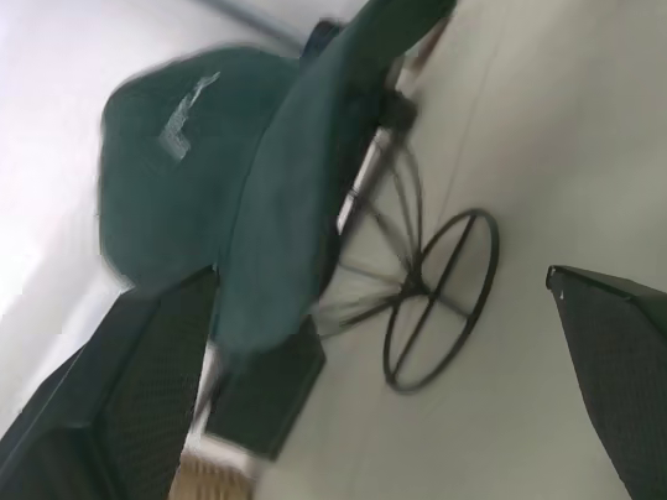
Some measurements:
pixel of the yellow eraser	Not in this picture
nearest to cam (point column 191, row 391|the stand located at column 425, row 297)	Point column 191, row 391
